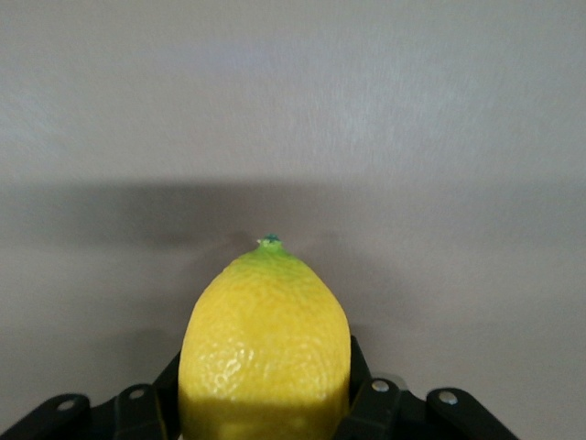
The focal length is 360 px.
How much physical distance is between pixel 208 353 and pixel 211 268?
0.066 metres

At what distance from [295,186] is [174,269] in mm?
70

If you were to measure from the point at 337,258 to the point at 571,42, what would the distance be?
13.8cm

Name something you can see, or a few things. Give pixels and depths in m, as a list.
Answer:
- lemon (266, 352): 0.106 m

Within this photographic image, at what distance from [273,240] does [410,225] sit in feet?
0.219

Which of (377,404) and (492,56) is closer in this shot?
(377,404)

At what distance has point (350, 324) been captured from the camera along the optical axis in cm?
17.5

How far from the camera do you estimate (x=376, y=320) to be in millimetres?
175

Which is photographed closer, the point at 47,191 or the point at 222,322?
the point at 222,322

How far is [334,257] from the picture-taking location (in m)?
0.169

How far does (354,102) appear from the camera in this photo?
0.511 ft

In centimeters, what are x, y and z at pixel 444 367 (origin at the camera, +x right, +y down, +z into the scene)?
(7.6, 7.4, 18.0)

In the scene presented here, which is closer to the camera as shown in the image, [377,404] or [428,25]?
[377,404]

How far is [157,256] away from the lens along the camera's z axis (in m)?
0.169

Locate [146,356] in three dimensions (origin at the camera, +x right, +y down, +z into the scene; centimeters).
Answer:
(-7.5, 6.8, 17.8)

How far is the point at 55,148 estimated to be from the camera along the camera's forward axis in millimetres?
159

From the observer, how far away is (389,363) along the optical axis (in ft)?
0.589

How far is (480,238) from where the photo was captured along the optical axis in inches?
6.59
